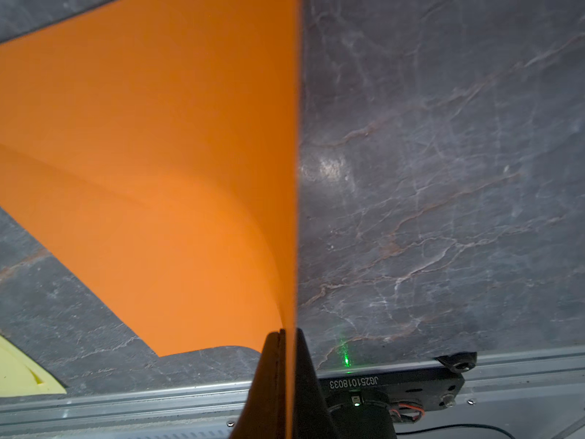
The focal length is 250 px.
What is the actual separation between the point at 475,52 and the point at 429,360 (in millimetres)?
225

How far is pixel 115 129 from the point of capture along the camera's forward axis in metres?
0.094

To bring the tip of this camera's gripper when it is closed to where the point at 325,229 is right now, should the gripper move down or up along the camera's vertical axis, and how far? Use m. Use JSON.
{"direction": "up", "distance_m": 0.043}

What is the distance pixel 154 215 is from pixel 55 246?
61 mm

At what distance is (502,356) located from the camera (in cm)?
22.9

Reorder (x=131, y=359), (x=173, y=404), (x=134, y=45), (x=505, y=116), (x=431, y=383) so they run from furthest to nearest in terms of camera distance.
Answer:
(x=173, y=404), (x=431, y=383), (x=131, y=359), (x=505, y=116), (x=134, y=45)

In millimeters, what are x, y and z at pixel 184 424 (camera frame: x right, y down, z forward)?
(-121, 214, 275)

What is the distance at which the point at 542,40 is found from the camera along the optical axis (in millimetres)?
91

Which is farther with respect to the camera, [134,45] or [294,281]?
[294,281]

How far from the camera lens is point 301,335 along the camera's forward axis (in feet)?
0.311

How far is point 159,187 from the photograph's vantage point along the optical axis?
11.0 cm

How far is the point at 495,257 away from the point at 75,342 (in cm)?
29.1

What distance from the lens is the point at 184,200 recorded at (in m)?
0.114

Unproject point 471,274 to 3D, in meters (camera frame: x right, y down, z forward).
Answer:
(0.113, 0.032, 0.163)

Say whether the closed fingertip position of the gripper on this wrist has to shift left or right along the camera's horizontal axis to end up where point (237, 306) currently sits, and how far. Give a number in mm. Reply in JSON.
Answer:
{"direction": "left", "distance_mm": 33}

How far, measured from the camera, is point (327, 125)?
0.332 ft

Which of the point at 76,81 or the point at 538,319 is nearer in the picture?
the point at 76,81

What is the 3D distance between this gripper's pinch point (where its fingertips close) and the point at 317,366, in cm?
14.6

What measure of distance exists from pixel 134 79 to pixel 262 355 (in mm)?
102

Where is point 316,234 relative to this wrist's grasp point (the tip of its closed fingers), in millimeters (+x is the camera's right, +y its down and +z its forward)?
(17, -41, 37)

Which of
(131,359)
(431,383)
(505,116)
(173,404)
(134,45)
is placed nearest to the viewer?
(134,45)

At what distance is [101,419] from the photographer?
0.261 m

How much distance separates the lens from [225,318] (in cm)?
17.1

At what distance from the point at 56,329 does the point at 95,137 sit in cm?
15.1

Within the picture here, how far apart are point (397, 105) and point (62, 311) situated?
0.224 meters

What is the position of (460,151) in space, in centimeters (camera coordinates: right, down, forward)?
(7.5, -2.8, 11.3)

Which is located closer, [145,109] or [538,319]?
[145,109]
